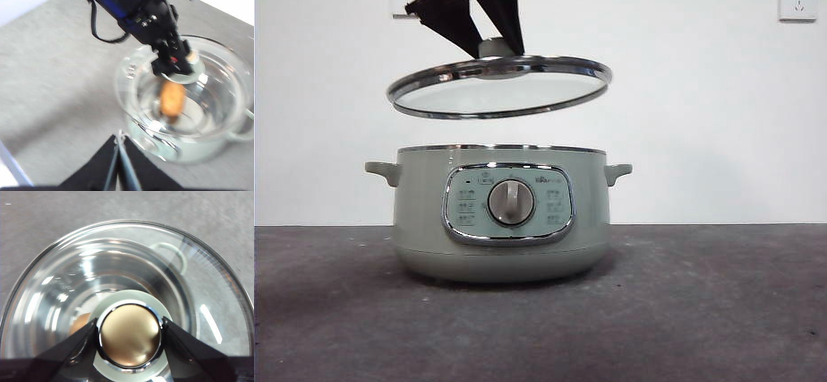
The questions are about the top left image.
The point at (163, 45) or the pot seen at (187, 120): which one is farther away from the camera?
pot seen at (187, 120)
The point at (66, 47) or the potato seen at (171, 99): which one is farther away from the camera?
point at (66, 47)
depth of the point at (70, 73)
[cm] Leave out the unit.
70.3
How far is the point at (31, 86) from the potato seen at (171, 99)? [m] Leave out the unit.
0.395
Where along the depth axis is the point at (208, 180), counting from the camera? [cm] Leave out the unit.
53.7
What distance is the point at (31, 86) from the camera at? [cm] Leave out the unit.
67.9
